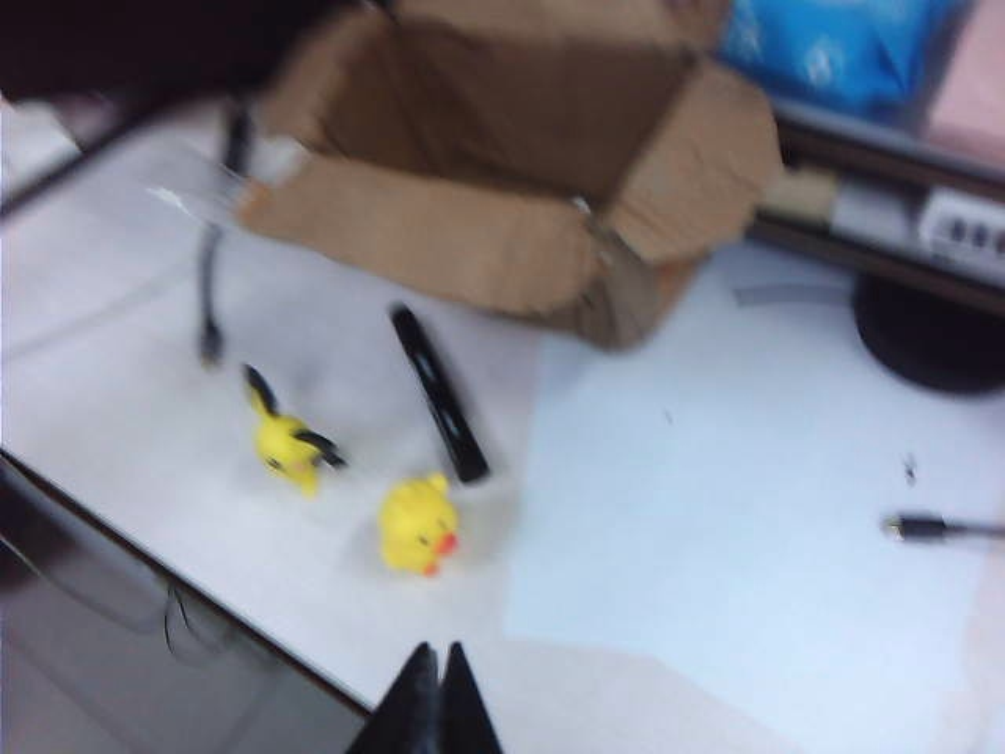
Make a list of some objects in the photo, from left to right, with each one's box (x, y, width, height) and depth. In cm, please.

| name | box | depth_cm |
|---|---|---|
| brown cardboard box | [239, 0, 541, 346] | 45.7 |
| yellow pikachu figurine | [243, 364, 102, 132] | 37.3 |
| yellow pikachu figurine | [378, 473, 81, 103] | 34.2 |
| black marker | [391, 305, 97, 177] | 39.5 |
| blue plastic bag | [721, 0, 238, 110] | 37.2 |
| black round base | [854, 276, 151, 118] | 41.8 |
| white power strip | [917, 188, 88, 96] | 38.8 |

